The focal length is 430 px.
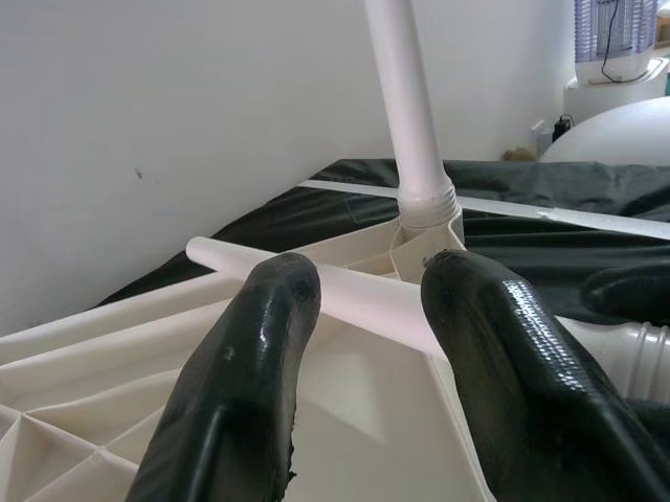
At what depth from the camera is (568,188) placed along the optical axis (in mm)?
441

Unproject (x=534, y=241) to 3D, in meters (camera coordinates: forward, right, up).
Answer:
(0.388, 0.179, 0.007)

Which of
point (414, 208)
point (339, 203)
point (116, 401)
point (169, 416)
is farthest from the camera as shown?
point (339, 203)

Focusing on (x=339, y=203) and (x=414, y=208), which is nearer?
(x=414, y=208)

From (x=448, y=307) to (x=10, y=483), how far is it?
309 millimetres

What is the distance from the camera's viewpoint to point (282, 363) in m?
0.07

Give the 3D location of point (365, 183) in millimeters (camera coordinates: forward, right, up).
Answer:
(610, 39, 93)

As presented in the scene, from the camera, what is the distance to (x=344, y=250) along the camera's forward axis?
388 mm

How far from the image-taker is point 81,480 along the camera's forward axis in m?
0.24

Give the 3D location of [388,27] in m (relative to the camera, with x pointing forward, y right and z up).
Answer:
(0.312, 0.037, 0.163)

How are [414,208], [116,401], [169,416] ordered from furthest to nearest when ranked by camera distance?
[414,208] > [116,401] > [169,416]

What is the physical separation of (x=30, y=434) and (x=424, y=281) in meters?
0.31

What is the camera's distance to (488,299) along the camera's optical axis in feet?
0.23

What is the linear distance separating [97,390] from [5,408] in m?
0.07

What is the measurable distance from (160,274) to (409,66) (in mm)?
378

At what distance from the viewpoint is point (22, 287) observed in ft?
1.50

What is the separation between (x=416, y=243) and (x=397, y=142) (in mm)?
86

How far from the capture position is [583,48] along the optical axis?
3.880 feet

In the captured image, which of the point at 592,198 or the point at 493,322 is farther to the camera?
the point at 592,198

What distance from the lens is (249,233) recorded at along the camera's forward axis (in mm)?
568

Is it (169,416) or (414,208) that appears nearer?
(169,416)

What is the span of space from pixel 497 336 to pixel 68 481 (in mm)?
273

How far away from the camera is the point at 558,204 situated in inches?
16.65
